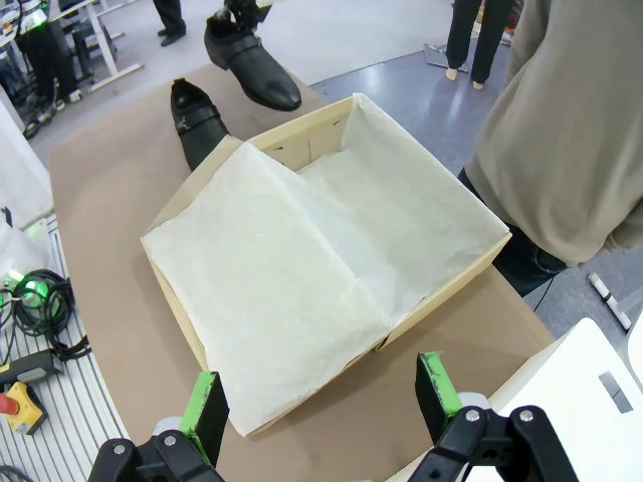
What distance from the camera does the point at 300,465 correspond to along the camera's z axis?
40.0 centimetres

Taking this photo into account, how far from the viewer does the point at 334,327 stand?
36.6 cm

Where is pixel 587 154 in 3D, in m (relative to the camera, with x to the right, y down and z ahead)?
(0.333, -0.121, 0.351)

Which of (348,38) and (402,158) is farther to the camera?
(348,38)

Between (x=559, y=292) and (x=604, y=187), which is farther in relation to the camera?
(x=559, y=292)

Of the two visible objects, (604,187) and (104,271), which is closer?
(604,187)

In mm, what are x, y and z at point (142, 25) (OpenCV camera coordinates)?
(-1561, -2034, 2576)

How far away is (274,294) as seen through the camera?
39.5 centimetres

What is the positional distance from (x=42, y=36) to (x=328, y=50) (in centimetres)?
186.0

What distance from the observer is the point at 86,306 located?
21.62 inches

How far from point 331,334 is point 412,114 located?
1.702m

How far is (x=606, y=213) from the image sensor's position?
1.192 feet

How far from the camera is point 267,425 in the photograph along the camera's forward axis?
427 mm

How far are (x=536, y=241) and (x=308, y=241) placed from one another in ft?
1.203

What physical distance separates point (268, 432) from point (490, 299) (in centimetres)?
34.6

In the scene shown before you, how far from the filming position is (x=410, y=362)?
1.467 feet

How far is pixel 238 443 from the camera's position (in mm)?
422
